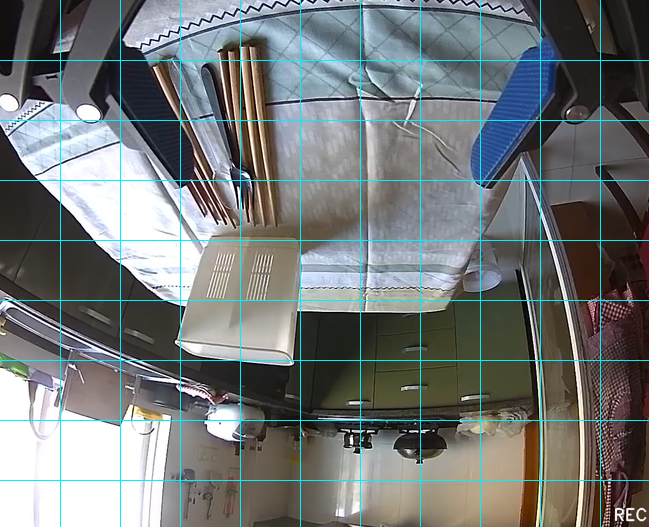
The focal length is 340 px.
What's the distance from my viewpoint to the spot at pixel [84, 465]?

43.4 inches from the camera.

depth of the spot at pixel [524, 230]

Its depth is about 52.9 inches.

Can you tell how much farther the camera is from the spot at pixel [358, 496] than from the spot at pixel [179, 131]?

The spot at pixel [358, 496] is 71.0 inches farther back.

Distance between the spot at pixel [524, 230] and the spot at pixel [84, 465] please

Straight line: 95.2 inches.

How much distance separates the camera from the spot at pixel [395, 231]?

I'd say 16.0 inches.

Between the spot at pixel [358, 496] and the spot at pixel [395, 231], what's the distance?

It's about 87.7 inches.

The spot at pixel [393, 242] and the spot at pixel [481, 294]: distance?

Approximately 60.5 inches.

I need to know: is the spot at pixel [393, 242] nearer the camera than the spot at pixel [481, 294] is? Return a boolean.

true

